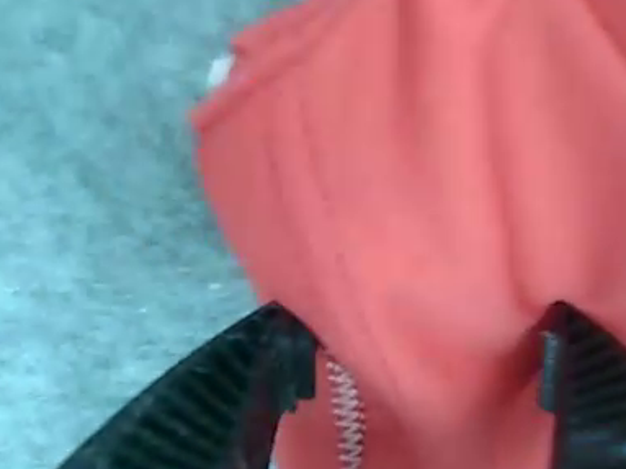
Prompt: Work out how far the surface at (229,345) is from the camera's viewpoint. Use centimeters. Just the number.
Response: 11.4

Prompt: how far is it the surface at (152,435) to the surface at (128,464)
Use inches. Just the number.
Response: 0.2

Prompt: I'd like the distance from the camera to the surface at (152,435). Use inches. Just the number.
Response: 3.8

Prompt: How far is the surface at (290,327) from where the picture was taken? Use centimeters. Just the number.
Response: 12.5

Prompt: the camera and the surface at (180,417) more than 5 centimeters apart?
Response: Yes

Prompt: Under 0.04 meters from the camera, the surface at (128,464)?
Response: No

